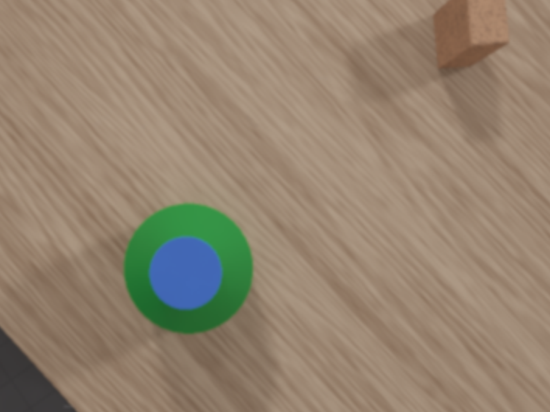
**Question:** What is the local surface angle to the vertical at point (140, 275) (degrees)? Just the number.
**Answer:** 32

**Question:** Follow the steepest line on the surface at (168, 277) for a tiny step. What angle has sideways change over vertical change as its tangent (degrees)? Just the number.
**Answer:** 90

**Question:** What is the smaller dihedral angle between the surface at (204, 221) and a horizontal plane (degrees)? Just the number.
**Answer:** 58

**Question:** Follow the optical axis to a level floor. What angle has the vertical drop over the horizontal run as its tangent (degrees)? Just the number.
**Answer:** 86

